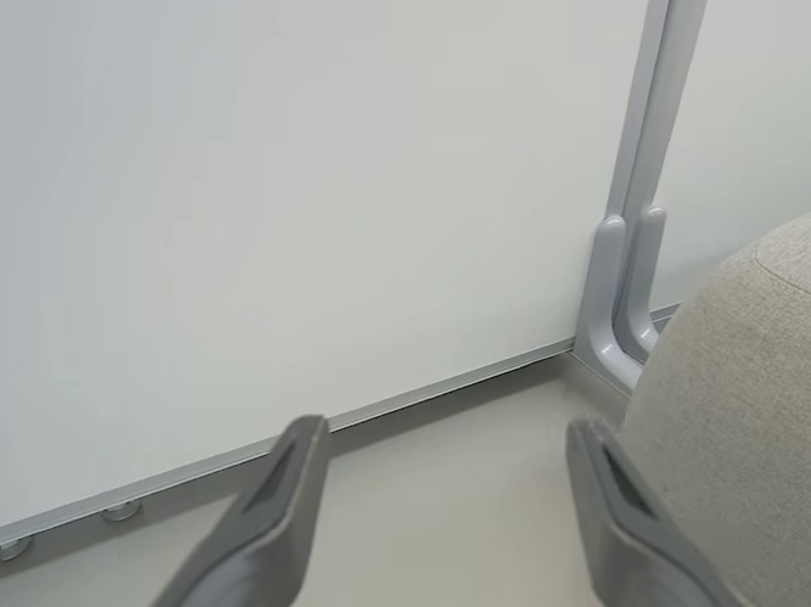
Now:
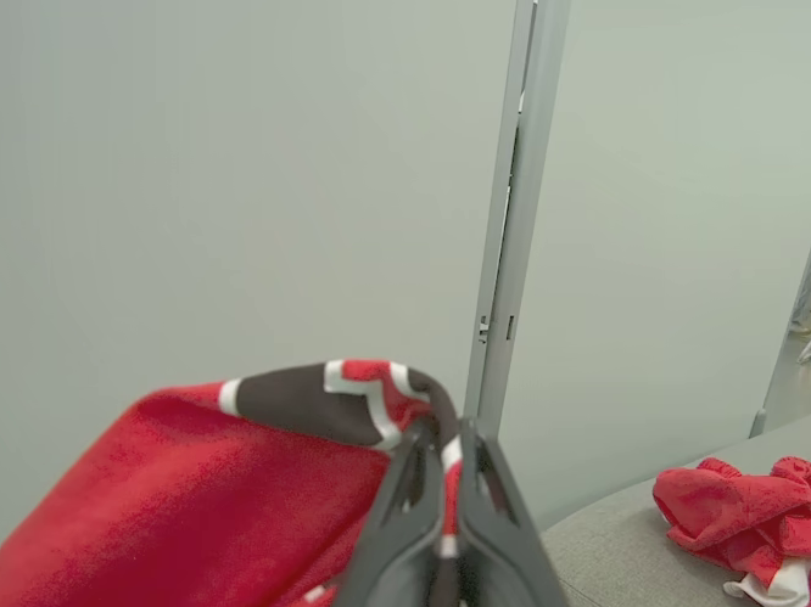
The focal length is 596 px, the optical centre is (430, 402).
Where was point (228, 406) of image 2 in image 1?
moved
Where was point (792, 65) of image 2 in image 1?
out of view
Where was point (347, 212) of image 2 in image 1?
out of view
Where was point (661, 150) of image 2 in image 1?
out of view
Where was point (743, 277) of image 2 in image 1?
out of view
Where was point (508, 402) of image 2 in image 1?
[690, 84]
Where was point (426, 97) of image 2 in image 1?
out of view
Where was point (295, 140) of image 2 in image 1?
out of view
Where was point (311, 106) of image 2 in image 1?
out of view
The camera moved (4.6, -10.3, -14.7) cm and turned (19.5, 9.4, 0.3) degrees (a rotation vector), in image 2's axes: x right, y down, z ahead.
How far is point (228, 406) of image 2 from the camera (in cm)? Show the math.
Same point in image 1: it moved, so can't triangulate
Depth ≈ 10.1 cm
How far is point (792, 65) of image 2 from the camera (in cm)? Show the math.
Same point in image 1: out of view, so can't triangulate
Depth ≈ 105.2 cm
